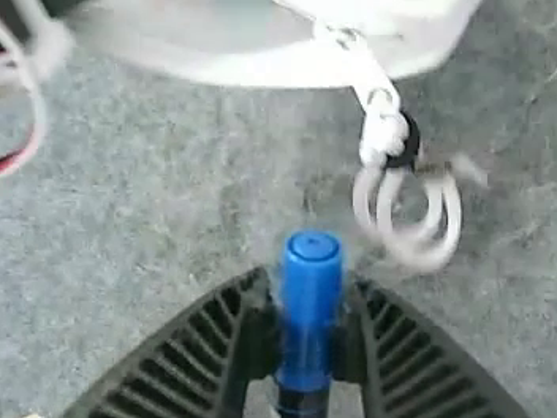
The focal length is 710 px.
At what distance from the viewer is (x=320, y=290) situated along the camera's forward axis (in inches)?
4.83

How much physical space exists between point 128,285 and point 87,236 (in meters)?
0.037

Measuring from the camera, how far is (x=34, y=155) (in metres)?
0.417

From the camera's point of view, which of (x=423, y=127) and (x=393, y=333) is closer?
(x=393, y=333)

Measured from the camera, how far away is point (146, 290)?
37.8cm

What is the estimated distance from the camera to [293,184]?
1.207 feet

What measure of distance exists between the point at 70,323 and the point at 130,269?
4.1 cm

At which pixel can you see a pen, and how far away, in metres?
[307,271], 0.122 metres

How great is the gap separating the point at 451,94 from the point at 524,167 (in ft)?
0.174

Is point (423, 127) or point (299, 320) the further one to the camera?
point (423, 127)

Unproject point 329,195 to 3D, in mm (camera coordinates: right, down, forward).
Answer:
(26, -7, 361)

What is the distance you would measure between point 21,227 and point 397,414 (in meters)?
0.347

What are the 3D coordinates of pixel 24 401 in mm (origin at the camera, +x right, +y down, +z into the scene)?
(-126, 96, 381)

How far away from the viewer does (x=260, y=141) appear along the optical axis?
380mm

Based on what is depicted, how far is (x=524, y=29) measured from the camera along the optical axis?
352 millimetres

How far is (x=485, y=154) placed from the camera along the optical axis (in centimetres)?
34.2

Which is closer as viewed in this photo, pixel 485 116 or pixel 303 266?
pixel 303 266

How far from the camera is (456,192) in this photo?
0.337 meters
